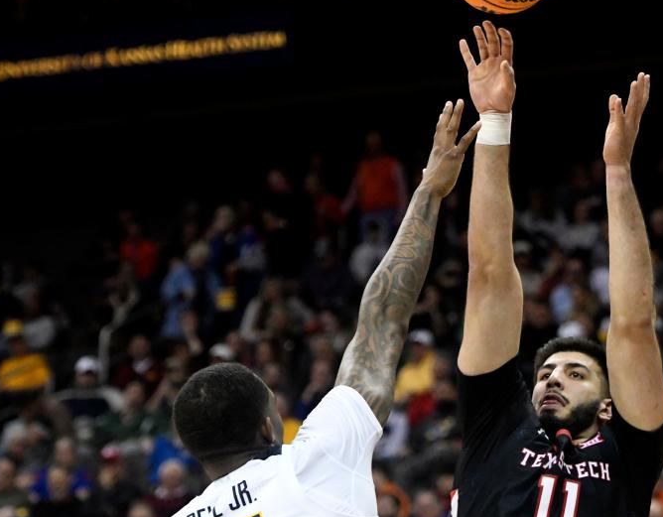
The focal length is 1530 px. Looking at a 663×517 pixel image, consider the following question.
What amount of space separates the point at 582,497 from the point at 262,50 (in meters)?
16.1

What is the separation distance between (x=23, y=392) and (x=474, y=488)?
45.3ft

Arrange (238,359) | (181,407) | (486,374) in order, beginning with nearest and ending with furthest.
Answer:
(181,407) → (486,374) → (238,359)

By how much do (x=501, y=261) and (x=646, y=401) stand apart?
64 cm

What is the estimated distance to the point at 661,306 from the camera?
15255 millimetres

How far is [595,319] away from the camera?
14605 mm

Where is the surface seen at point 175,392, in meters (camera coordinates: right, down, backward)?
(-1.67, 1.43, -16.38)

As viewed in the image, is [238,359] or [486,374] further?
[238,359]

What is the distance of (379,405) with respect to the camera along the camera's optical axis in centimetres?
419

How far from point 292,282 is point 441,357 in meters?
4.14

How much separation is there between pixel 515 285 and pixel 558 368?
1.10 feet

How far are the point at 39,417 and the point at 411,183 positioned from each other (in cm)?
592

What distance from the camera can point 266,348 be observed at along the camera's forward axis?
1619 cm

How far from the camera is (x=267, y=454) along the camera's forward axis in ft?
13.5

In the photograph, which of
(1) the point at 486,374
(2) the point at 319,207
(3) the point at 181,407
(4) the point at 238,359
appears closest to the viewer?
(3) the point at 181,407

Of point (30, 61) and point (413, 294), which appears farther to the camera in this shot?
point (30, 61)

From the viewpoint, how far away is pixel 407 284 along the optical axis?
15.1 feet

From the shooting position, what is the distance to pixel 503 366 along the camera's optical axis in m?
4.99

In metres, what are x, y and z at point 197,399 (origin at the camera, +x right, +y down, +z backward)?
(-0.36, 0.37, -4.06)

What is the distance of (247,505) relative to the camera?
13.1 ft

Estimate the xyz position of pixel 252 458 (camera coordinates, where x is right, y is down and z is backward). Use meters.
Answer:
(-0.21, 0.54, -4.11)

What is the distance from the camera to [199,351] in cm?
1778

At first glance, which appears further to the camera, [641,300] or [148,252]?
[148,252]
